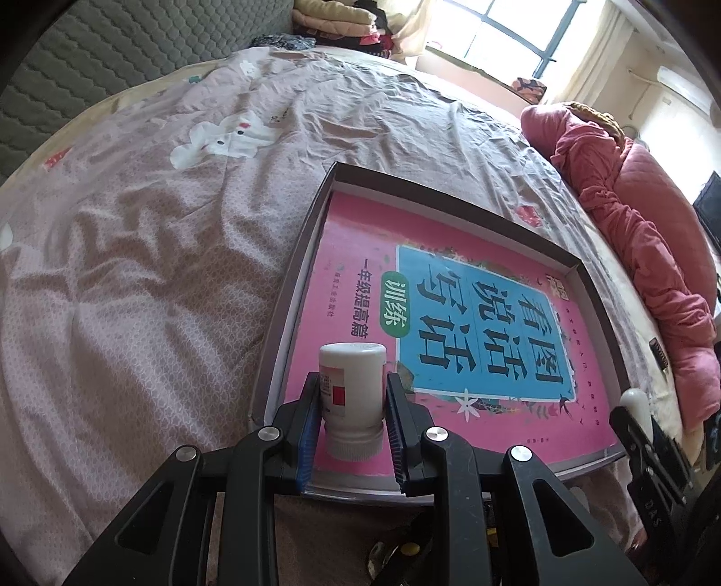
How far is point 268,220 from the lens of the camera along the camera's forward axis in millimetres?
186

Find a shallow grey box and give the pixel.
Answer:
(288, 315)

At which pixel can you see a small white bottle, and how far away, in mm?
[354,360], 97 mm

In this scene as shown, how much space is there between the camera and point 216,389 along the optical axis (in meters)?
0.122

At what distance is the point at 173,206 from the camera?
170mm

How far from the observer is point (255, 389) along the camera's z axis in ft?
0.319

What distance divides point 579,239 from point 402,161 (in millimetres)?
376

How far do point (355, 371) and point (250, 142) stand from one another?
0.923 feet

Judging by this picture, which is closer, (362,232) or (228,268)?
(228,268)

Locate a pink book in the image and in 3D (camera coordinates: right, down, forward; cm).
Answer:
(360,252), at (0.3, -4.0, 19.5)

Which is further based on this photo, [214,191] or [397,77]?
[397,77]

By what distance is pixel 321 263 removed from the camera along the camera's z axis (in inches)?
7.05

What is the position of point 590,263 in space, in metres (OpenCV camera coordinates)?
(0.397, -0.077, 0.343)

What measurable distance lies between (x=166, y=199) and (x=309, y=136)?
0.640ft

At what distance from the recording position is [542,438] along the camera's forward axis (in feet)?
0.481

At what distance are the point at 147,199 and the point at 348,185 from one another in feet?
0.566

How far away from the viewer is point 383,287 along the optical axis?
182mm

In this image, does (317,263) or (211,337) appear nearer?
(211,337)

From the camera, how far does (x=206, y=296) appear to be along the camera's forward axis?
148 mm

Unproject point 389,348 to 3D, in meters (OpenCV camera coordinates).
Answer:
(0.019, 0.023, 0.157)
